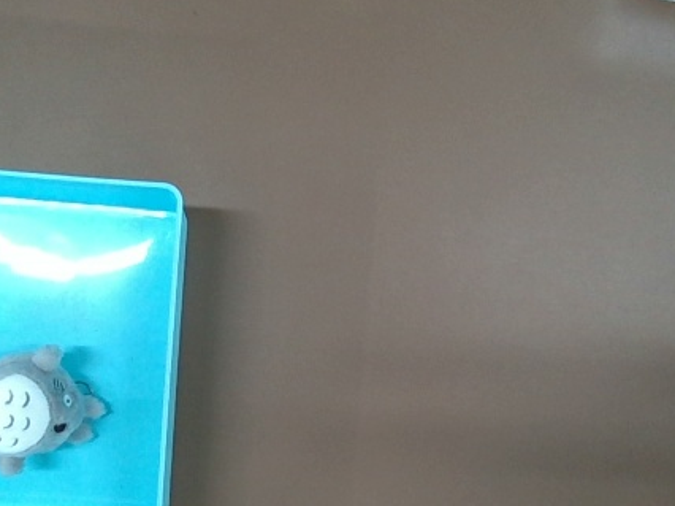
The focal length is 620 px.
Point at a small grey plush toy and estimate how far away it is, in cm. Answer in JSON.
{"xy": [27, 410], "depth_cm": 49.9}
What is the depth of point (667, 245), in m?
0.605
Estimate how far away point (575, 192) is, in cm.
59.4
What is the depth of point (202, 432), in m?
0.579
